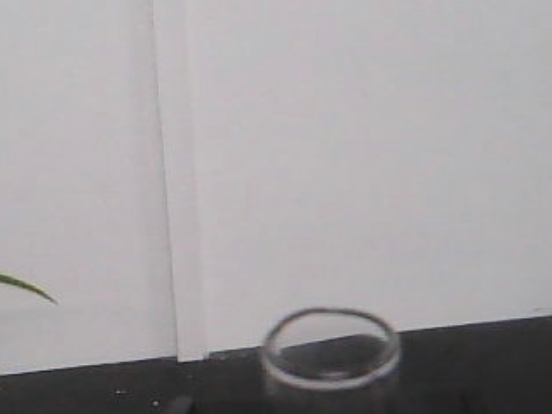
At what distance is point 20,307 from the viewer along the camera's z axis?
30.88 inches

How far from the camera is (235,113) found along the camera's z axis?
2.514 feet

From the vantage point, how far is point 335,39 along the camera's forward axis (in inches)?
30.02

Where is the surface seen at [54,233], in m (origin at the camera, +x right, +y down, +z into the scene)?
(-0.193, 0.024, 0.770)

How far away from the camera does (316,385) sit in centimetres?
9.5

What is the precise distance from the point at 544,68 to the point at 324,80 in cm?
21.2

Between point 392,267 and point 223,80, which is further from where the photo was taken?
point 392,267

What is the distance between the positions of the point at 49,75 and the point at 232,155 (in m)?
0.167

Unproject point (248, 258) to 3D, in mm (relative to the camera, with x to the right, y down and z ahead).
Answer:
(-26, 49, 809)

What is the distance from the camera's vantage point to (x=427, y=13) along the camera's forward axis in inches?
30.33

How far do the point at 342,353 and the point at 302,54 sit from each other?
679mm

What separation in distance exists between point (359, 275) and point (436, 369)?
0.119m

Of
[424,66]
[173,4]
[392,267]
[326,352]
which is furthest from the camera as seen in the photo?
[392,267]

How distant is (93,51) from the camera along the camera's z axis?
73.0cm

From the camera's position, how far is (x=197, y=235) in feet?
2.599

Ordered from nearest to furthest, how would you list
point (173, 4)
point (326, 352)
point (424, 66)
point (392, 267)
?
point (326, 352) → point (173, 4) → point (424, 66) → point (392, 267)

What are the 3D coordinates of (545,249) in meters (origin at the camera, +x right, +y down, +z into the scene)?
(0.275, 0.043, 0.863)

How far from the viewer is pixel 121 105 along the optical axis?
74.6 centimetres

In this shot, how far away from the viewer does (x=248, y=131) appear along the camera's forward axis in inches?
30.42

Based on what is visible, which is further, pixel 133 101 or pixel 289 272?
pixel 289 272

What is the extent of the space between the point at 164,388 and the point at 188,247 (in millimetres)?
128

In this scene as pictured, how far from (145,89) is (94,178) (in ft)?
0.293
